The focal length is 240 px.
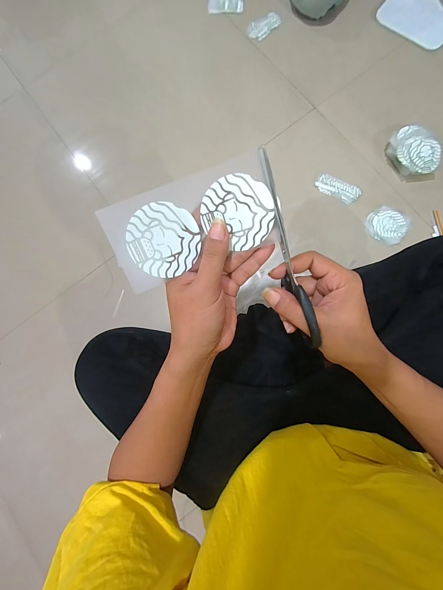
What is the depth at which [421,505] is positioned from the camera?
239 millimetres

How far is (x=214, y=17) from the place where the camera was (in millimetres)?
695

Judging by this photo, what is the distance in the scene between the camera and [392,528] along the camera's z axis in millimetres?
226

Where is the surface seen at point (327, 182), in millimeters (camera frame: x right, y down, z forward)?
(267, -283, 610)

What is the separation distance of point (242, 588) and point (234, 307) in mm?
238

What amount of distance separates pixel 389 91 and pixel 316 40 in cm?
25.1

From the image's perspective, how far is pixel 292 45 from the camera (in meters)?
0.678

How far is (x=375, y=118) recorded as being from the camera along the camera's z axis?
0.629 m

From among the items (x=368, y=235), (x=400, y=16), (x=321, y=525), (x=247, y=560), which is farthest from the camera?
(x=400, y=16)

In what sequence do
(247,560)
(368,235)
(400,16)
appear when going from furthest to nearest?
(400,16), (368,235), (247,560)

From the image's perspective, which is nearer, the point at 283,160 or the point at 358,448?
the point at 358,448

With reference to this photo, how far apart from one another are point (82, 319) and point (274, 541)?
610 millimetres

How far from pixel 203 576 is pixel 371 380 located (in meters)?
0.234

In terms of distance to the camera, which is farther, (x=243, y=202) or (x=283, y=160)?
(x=283, y=160)

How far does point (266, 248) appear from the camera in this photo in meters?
0.246

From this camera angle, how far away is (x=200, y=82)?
0.678 meters

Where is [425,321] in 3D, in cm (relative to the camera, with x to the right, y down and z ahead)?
(27.4, 3.6, 32.5)

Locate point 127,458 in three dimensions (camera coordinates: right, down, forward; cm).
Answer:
(-11.9, 20.7, 30.7)

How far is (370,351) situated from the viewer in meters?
0.243

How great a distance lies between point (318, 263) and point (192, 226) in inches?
5.38

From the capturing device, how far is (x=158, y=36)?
2.293ft

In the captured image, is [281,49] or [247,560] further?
[281,49]

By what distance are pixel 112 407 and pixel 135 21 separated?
1058mm
